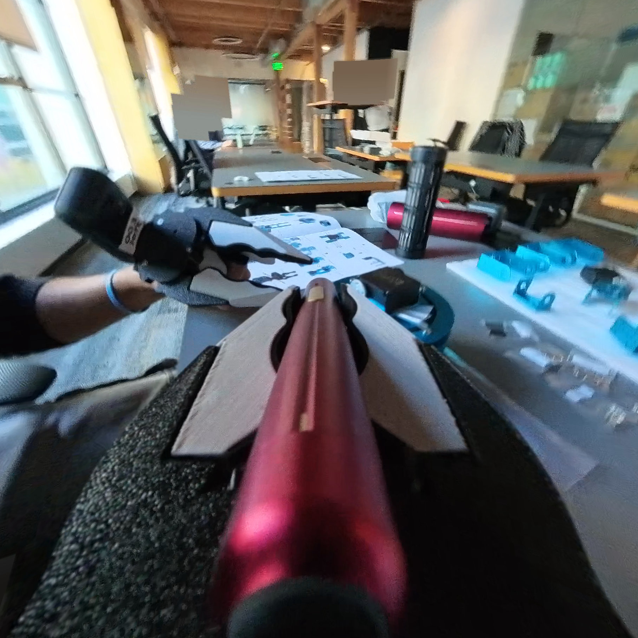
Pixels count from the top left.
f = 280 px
Question: What's the distance from my viewpoint to the spot at pixel (161, 158)?
(A) 4.3 m
(B) 7.5 m
Answer: A

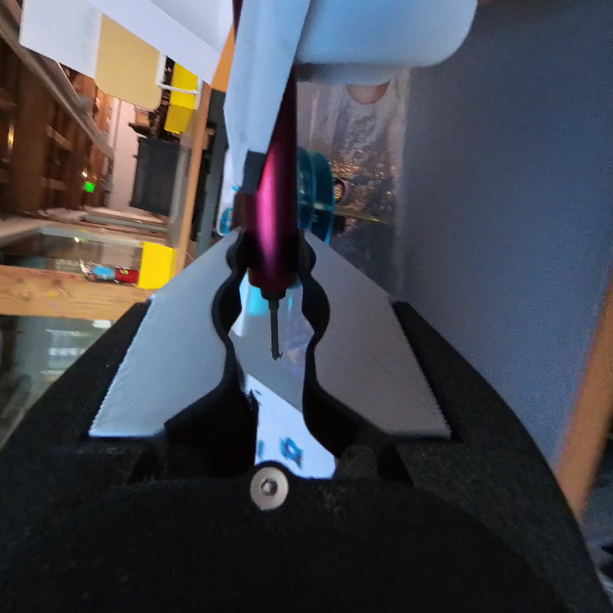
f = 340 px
Question: What's the distance from my viewpoint to the spot at pixel (221, 231)?
(A) 1.3 m
(B) 0.6 m
Answer: B

